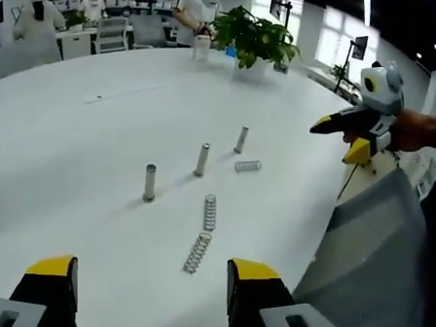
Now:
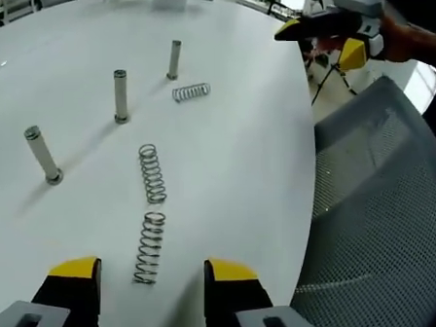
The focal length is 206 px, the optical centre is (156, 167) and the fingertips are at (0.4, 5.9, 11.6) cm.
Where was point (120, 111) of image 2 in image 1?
[198, 169]
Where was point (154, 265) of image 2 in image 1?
[196, 264]
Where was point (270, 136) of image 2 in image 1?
[292, 211]
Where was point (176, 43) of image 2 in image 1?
[245, 128]
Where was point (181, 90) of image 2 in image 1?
[241, 164]
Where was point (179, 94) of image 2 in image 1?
[239, 166]
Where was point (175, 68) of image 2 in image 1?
[241, 145]
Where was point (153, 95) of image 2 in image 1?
[221, 162]
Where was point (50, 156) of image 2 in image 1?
[153, 184]
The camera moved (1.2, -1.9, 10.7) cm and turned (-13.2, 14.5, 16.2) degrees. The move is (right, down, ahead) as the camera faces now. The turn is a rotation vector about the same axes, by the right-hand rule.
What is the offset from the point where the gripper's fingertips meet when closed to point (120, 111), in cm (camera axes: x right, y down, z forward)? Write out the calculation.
Match in image 1: (198, 169)
Lens distortion: too large to triangulate
Depth ~ 20.2 cm
Right of the camera ~ -3.7 cm
Down from the camera ~ -5.7 cm
Offset = (right, down, depth) - fingertips = (-3.7, -5.7, 20.2) - (0.4, 5.9, 11.6) = (-4.1, -11.6, 8.6) cm
Between the fingers? no
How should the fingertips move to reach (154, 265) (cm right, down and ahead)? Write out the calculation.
Match in image 1: (196, 264)
Lens distortion: noticeable, but triangulation still works here
Without the rotation = (196, 264) rotated by (13.2, -14.5, -16.2) degrees = (160, 203)
Shift in y = 203 - 265 = -62 px
Pixels from centre = 203 - 167 = 36 px
Depth = (focal length * move down - pixels from centre * move ahead) / shift = (206 * (-1.9) - 36 * 10.7) / (-62) = (-391.4 - 385.2) / (-62) = -776.6 / (-62) = 12.5 cm
Right of the camera ~ -0.1 cm
Down from the camera ~ 6.5 cm
Offset = (right, down, depth) - fingertips = (-0.1, 6.5, 12.5) - (0.4, 5.9, 11.6) = (-0.5, 0.6, 0.9) cm
Between the fingers? maybe
